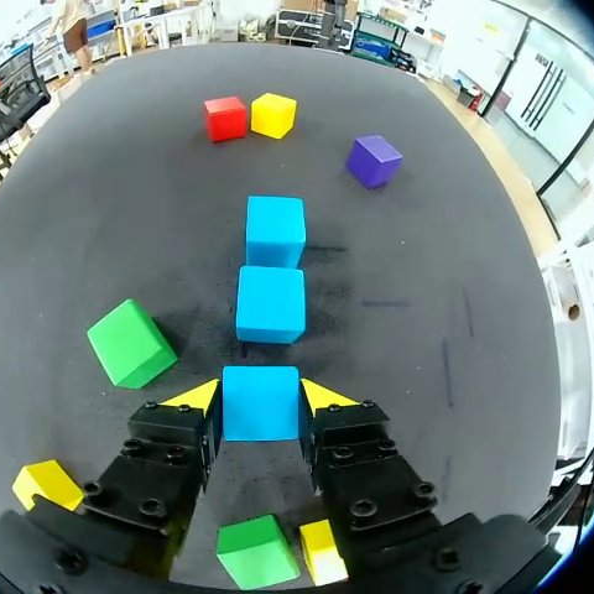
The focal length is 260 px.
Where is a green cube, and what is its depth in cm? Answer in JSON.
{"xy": [133, 352], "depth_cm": 10.0}
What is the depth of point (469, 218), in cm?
19.1
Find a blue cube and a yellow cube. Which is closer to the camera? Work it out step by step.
Blue cube: pixel (276, 217), depth ≈ 13.3 cm
Yellow cube: pixel (274, 110), depth ≈ 18.0 cm
Depths: 13.3 < 18.0
Closer: blue cube
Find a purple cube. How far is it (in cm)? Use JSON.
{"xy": [373, 161], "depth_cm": 16.8}
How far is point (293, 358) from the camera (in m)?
0.134
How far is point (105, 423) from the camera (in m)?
0.110
